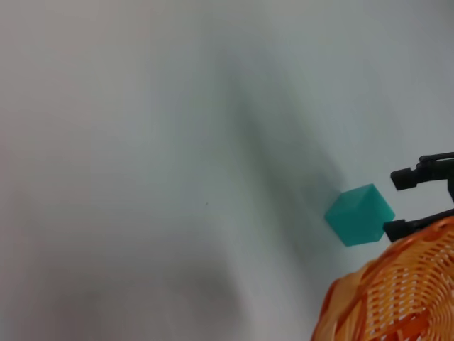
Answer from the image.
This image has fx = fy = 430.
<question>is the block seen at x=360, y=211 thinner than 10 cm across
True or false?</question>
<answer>true</answer>
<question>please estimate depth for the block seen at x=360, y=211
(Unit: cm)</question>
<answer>About 34.0 cm.</answer>
